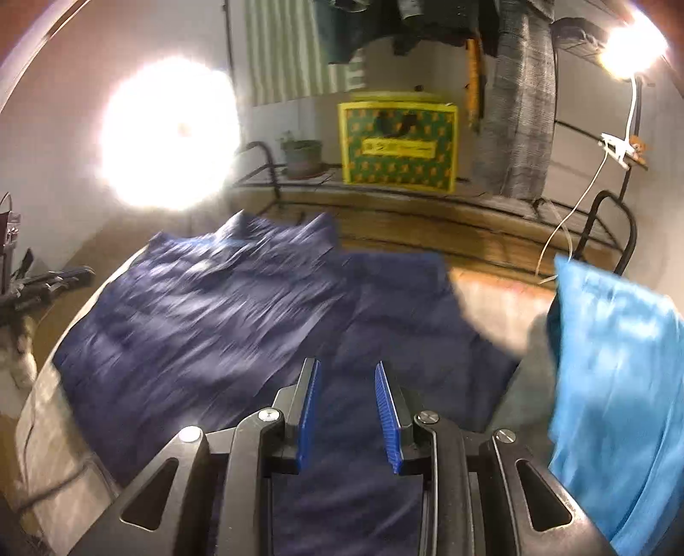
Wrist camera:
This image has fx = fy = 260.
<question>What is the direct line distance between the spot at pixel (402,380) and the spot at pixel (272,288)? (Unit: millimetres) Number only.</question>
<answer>179</answer>
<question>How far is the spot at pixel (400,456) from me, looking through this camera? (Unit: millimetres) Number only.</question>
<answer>67</answer>
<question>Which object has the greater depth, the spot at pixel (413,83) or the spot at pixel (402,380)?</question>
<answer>spot at pixel (413,83)</answer>
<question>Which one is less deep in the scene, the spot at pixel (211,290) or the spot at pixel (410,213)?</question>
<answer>spot at pixel (211,290)</answer>
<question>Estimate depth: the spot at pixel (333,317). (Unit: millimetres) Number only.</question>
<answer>252</answer>
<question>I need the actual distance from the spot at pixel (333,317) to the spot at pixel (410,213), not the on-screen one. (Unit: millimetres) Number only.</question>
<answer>893</answer>
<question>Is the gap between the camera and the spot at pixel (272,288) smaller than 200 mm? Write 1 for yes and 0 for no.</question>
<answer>0</answer>
